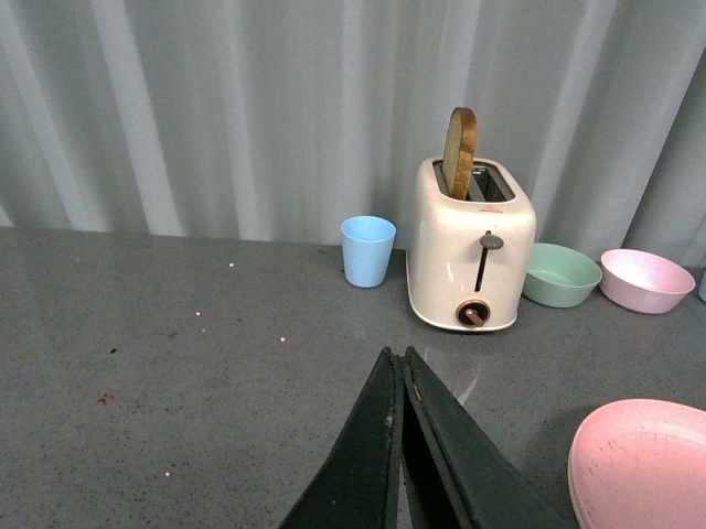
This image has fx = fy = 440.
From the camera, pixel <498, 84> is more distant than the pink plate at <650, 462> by 22.2 cm.
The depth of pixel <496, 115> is 64.0 cm.
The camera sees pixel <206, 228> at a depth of 76.8 cm.
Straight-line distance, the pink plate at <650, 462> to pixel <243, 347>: 42.8 cm.
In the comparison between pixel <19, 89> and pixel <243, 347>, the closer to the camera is pixel <243, 347>.
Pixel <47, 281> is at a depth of 63.2 cm.
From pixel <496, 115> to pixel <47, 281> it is 69.6 cm.
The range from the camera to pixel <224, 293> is 62.3 cm.
